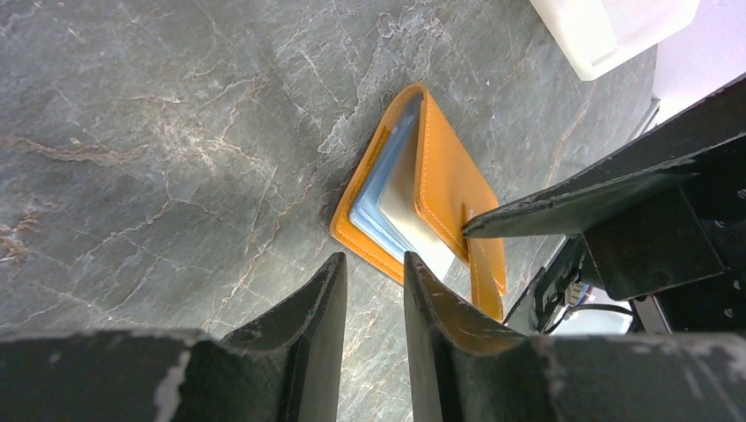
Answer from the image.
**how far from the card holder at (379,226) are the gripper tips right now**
Estimated at 2.8 cm.

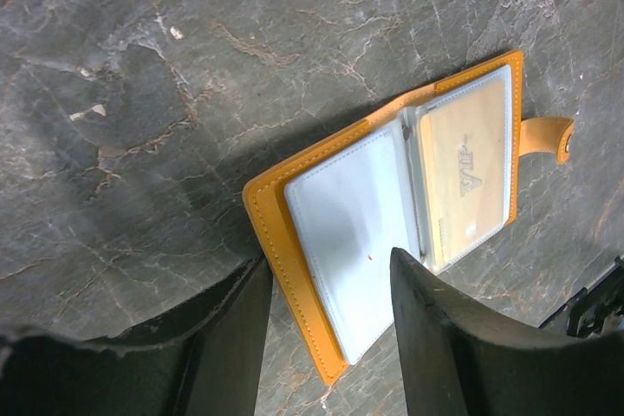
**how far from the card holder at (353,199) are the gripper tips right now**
Estimated at 2.4 cm.

